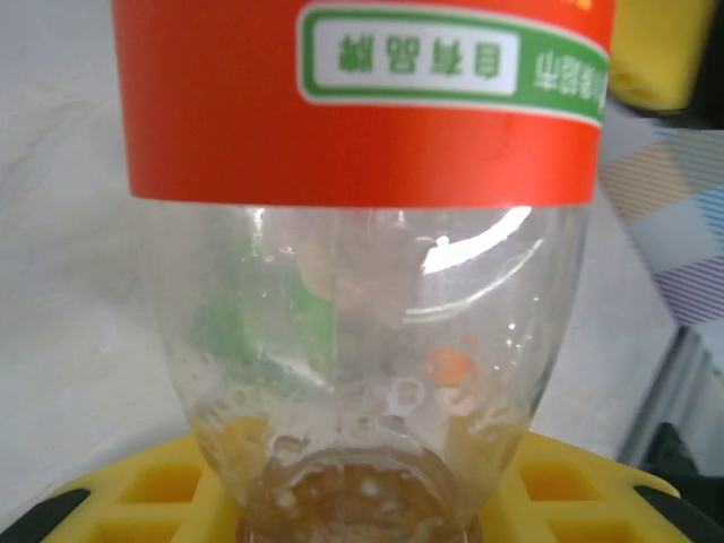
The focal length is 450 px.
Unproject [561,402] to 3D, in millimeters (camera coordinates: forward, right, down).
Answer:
(402, 188, 118)

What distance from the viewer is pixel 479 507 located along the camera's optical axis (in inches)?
2.40

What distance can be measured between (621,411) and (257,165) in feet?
1.708

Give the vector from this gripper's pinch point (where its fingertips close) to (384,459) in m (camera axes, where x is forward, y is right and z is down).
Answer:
(-0.037, 0.003, -0.012)

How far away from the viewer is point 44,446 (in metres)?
0.191

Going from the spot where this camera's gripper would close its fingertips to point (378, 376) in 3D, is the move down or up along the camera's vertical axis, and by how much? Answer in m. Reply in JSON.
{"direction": "up", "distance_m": 0.022}

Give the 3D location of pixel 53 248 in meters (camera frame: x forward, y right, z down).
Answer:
(0.216, -0.148, -0.012)

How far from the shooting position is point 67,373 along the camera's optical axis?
0.667ft

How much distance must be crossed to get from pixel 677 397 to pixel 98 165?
0.645 m

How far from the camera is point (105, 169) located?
242 mm

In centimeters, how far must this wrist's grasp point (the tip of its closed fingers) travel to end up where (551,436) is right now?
34.8

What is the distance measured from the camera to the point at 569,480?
0.070 meters

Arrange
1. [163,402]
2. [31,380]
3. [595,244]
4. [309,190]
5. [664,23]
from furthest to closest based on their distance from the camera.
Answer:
[595,244]
[163,402]
[31,380]
[664,23]
[309,190]

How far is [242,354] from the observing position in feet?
0.200

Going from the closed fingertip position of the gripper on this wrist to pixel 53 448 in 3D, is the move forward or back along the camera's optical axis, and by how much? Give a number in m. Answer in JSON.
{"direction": "forward", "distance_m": 0.099}

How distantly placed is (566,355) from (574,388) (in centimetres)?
3.1

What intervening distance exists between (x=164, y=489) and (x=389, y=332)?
0.153ft

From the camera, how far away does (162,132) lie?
0.185 feet

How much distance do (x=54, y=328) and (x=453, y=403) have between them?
0.213m

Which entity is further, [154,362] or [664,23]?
[154,362]

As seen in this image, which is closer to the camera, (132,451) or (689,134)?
(132,451)

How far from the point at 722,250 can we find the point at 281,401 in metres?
0.719

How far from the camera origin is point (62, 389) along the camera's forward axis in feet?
0.658

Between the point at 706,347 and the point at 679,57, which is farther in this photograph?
the point at 706,347

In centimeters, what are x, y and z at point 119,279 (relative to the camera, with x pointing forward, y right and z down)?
(22.8, -12.2, 0.4)

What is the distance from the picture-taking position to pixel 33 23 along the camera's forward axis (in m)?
0.245

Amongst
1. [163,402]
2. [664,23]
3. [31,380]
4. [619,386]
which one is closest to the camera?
[664,23]
